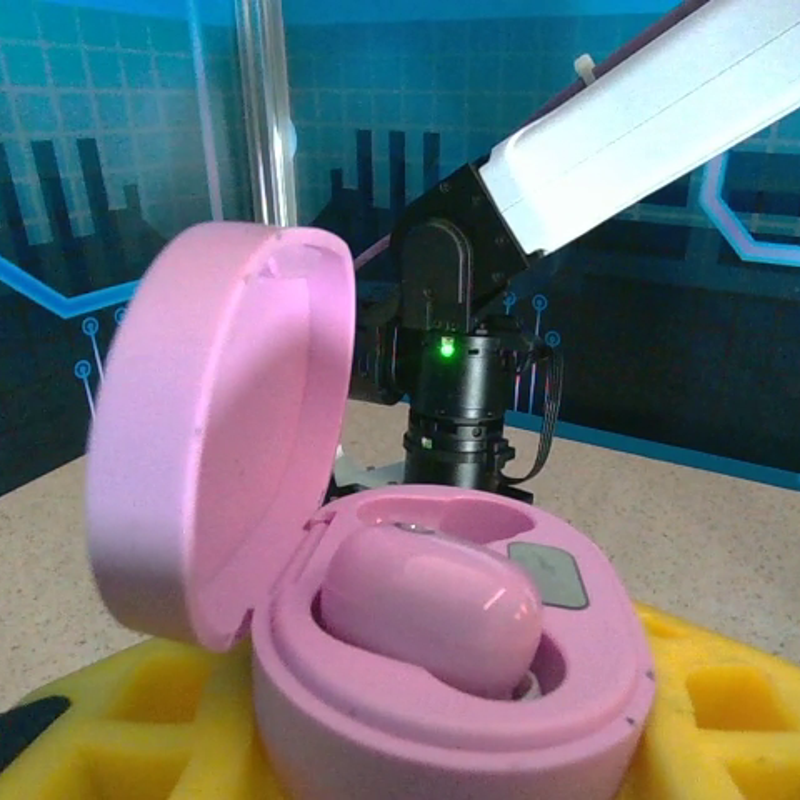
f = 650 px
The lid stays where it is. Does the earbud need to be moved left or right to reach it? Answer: left
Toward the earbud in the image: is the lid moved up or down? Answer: down
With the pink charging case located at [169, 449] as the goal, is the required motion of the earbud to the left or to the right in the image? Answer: left
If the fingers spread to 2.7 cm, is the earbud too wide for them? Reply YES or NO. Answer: NO.
